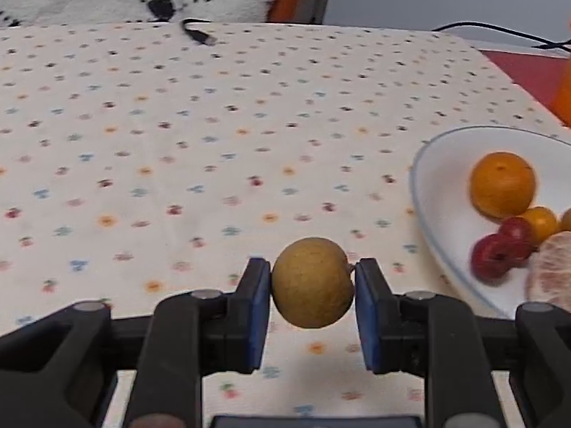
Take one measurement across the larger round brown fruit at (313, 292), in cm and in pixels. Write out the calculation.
True size ≈ 2.7 cm
Opposite edges: (309, 237), (316, 329)
Size in the image = √((316 − 309)² + (329 − 237)²) = 92 px
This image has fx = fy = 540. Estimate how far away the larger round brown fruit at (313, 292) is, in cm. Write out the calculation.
Distance = focal length × true size / size in the image = 540 × 2.7 / 92 = 15.8 cm
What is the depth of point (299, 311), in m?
0.15
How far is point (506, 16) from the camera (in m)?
1.17
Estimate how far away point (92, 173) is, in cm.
29.2
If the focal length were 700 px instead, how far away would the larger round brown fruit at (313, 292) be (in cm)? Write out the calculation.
Distance = focal length × true size / size in the image = 700 × 2.7 / 92 = 20.5 cm
